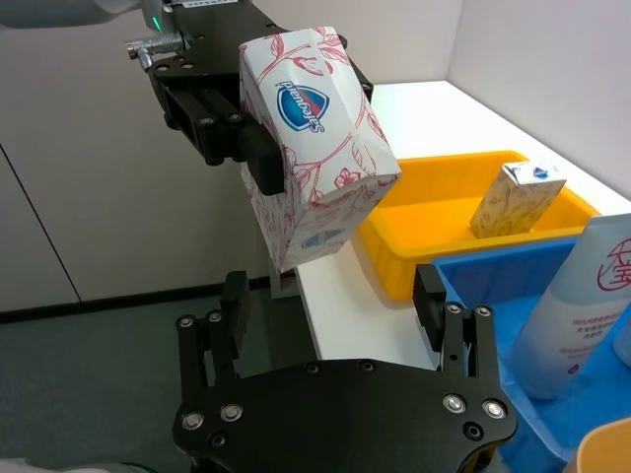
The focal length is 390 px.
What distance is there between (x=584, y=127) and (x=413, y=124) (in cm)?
28.8

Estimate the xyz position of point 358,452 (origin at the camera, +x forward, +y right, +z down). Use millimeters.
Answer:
(102, 11, 58)

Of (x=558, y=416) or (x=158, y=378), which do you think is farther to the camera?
(x=158, y=378)

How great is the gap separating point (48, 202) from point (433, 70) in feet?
3.409

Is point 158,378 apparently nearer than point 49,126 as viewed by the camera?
No

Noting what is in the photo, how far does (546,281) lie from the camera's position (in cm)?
38.4

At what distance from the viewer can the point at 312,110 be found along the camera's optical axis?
4.92 inches

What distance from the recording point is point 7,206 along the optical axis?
98.7 cm

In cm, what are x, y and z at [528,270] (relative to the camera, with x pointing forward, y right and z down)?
(36.6, 20.1, 3.5)

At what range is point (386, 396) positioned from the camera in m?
0.115

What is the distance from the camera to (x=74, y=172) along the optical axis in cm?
96.6

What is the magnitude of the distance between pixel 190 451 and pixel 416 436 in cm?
6.2

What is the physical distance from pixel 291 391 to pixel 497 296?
31.9cm

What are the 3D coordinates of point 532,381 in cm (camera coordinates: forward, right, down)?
(30.1, 16.9, 11.6)

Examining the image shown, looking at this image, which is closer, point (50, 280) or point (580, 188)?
point (580, 188)

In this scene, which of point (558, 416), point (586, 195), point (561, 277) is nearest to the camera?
point (561, 277)

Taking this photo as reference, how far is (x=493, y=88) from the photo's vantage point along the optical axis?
817 mm

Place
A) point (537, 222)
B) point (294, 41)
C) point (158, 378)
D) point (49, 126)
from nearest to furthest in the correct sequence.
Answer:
point (294, 41) < point (537, 222) < point (49, 126) < point (158, 378)

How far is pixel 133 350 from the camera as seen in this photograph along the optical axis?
46.01 inches

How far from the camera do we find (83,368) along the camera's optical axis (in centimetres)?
112.6

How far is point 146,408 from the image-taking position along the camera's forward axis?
3.373 feet

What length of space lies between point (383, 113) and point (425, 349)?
22.72 inches

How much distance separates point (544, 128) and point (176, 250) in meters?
1.005
